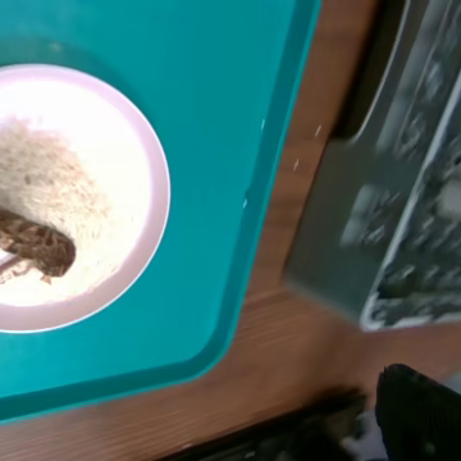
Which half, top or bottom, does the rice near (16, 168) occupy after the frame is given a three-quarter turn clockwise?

bottom

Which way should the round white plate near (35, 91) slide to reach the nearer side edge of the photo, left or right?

left

